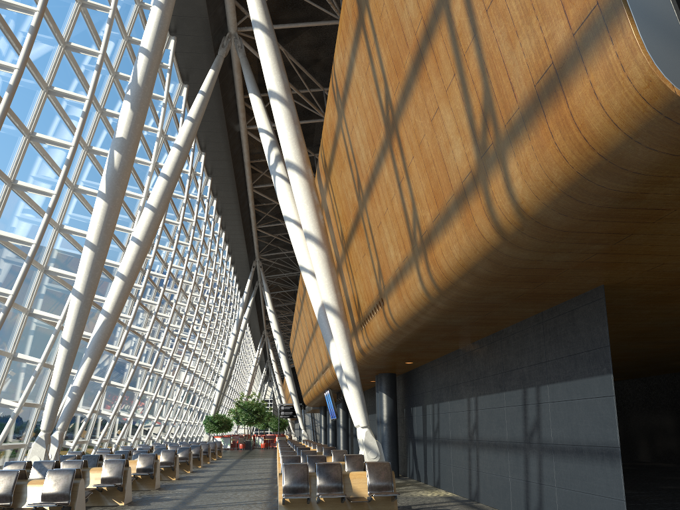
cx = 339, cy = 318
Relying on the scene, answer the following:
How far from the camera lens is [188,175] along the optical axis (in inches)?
934

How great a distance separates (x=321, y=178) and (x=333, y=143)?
2.24 metres

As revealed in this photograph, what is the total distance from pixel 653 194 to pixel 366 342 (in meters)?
9.25

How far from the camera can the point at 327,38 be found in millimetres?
24175

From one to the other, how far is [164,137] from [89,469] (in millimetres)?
13449

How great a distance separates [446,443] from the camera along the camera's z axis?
13.2 m

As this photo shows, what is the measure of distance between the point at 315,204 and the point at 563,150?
32.2 ft

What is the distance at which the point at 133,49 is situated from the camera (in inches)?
655

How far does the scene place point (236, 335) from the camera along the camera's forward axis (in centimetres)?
4533

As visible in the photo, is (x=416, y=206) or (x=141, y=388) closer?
(x=416, y=206)

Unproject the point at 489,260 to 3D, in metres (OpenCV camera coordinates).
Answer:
(1.57, -0.61, 6.17)

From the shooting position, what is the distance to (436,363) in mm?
14042

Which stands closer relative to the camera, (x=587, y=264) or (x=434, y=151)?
(x=587, y=264)

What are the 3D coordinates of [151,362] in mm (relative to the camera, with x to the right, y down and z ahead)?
(-9070, 2104, 28206)

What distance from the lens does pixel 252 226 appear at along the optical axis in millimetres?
38319

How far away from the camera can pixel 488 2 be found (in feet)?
15.2

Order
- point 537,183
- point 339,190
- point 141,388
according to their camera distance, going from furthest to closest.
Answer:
point 141,388
point 339,190
point 537,183

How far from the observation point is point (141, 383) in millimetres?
27220

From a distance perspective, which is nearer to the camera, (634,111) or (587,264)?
(634,111)

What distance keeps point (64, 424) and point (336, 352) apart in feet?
22.8

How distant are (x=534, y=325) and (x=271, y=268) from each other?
49349 mm

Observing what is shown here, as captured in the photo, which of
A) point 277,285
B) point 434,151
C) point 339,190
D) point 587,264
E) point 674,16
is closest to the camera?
point 674,16

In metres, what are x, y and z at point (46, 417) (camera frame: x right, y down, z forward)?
(-6.64, 2.23, 13.23)
